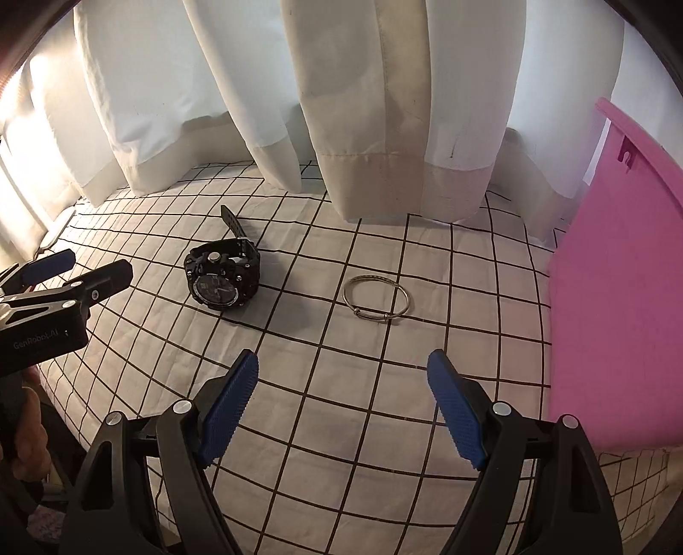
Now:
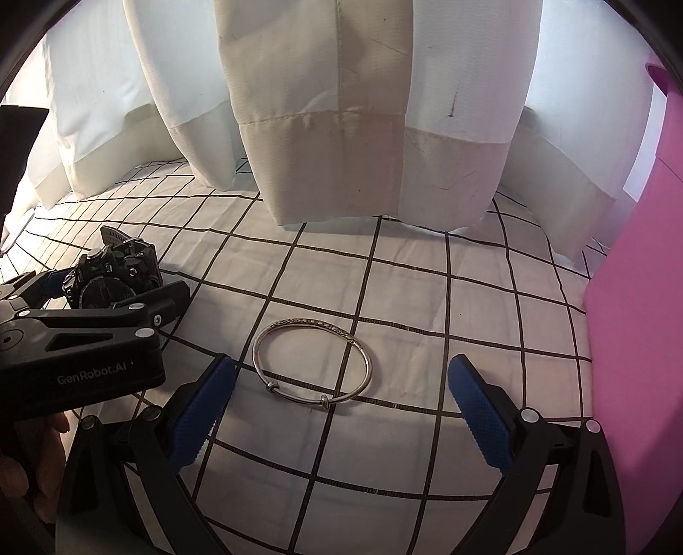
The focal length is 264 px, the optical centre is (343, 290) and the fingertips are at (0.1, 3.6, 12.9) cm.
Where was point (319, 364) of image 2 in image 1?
[381, 298]
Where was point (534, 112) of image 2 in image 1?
[518, 132]
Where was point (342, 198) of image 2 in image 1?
[386, 204]
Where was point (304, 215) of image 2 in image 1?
[361, 214]
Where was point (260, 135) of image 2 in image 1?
[334, 164]
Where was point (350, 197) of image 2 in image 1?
[391, 203]
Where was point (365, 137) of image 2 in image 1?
[401, 168]
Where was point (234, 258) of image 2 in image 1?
[317, 241]
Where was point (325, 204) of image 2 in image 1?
[375, 207]
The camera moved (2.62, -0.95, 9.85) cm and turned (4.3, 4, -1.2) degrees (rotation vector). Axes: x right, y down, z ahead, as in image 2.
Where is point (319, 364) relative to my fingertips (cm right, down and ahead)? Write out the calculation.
Match in image 1: (381, 298)
Lens distortion: small
Corrected for the turn = (381, 298) rotated by (-4.3, -4, 1.2) degrees = (362, 318)
Disparity in y = 318 - 364 = -46 px
Pixels from centre = 318 - 290 = 28 px
Depth = (focal length * move down - pixels from centre * move ahead) / disparity = (264 * (-0.95) - 28 * 9.85) / (-46) = (-250.8 - 275.8) / (-46) = -526.6 / (-46) = 11.4 cm
Right of the camera = (x - centre x) * depth / focal length = (319 - 343) * 11.4 / 264 = -1.0 cm
Down from the camera = (y - centre y) * depth / focal length = (364 - 290) * 11.4 / 264 = 3.2 cm
Offset = (right, down, depth) - fingertips = (-1.0, 3.2, 11.4) - (0.1, 3.6, 12.9) = (-1.1, -0.4, -1.5) cm
Is that point where the fingertips would close? yes
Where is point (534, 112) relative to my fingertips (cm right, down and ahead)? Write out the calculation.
Match in image 1: (518, 132)
Lens distortion: too large to triangulate
Depth by eye: about 13.8 cm
Right of the camera: about 16.1 cm
Down from the camera: about -15.0 cm
Offset = (right, down, depth) - fingertips = (16.1, -15.0, 13.8) - (0.1, 3.6, 12.9) = (16.0, -18.6, 0.9) cm
Is that point where the fingertips would close? no
